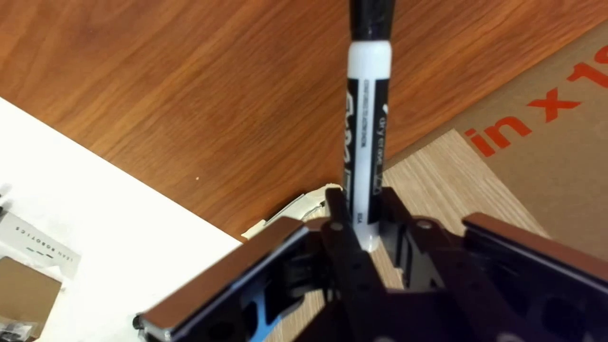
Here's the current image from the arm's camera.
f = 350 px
Which is further into the scene, the pen at [368, 119] or the spot at [555, 32]? -> spot at [555, 32]
How far is the spot at [167, 81] from me, looking through this camera? (in inches) -> 8.6
Distance from the pen at [368, 119] to the spot at [178, 64]? (in inches) -> 5.3
Next, the distance between the spot at [167, 81] and the spot at [85, 175]. (in inches) -> 44.6
Where along the depth axis is the spot at [276, 94], counting from the camera? (in inches) -> 9.2
Find the difference in distance from the camera, the spot at [178, 64] versus the spot at [301, 259]. (in inches) -> 3.8
